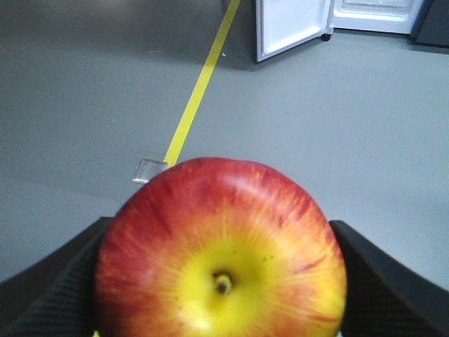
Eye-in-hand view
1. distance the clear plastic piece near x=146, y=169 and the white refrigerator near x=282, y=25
Around 830 millimeters
